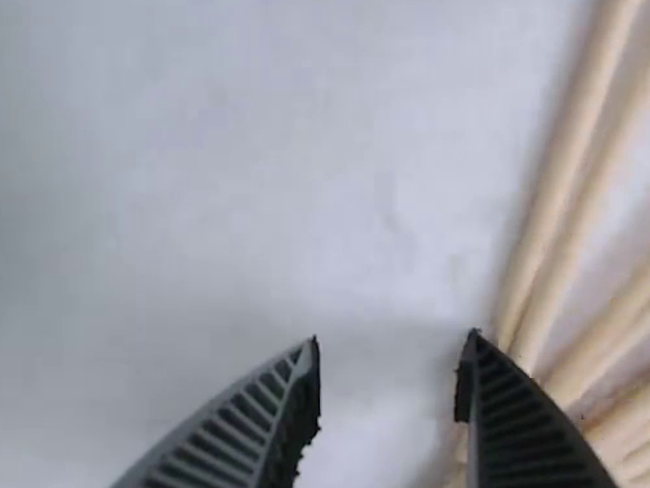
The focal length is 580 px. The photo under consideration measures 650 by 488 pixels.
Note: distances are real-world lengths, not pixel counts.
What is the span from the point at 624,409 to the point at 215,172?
11.1 centimetres

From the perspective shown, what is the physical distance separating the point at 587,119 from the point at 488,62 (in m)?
0.023

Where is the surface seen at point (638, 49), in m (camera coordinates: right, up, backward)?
(0.062, 0.038, -0.114)

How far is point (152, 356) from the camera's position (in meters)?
0.153

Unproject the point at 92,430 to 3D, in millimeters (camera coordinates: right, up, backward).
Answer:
(-63, -51, -163)

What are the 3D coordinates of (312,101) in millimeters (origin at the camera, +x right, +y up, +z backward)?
(-3, 31, -127)

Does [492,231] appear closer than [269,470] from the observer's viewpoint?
No

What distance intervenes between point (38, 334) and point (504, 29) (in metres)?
0.133

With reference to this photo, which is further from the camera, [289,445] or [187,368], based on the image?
[187,368]

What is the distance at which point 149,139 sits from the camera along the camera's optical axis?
13.3cm

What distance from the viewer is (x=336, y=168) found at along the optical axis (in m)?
0.131

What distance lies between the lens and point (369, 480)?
0.161 meters

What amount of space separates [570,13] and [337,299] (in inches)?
3.15

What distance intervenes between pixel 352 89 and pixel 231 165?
0.032 m

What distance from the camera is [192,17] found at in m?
0.123

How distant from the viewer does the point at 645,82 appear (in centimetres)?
11.5

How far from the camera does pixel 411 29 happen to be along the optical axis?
120 millimetres

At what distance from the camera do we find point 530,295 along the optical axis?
5.30 inches

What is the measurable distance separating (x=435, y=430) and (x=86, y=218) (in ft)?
0.337

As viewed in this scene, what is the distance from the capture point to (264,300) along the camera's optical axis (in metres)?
0.144
